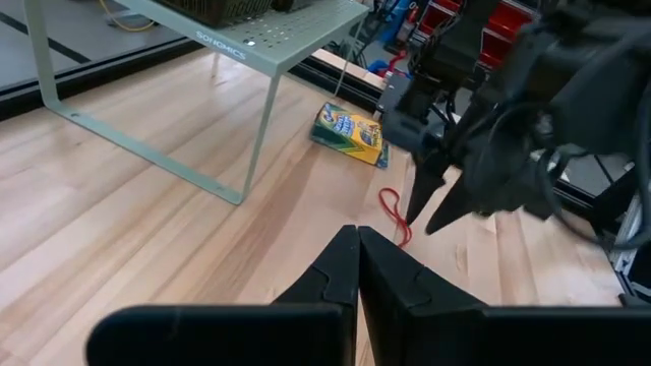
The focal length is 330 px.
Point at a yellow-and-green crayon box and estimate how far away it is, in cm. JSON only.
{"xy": [351, 133], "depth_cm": 46.2}
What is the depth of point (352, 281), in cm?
6.9
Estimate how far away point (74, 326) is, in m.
0.209
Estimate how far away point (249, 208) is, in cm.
32.9
